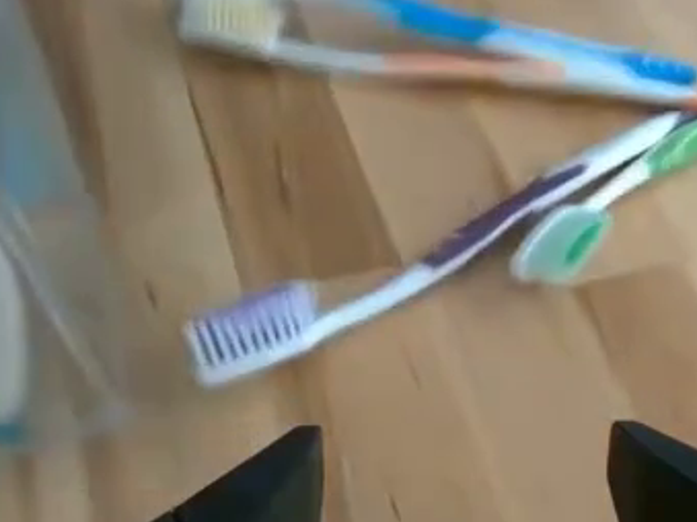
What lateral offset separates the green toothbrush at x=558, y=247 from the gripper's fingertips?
right 2.8 centimetres
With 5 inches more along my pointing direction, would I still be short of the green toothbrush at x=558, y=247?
no
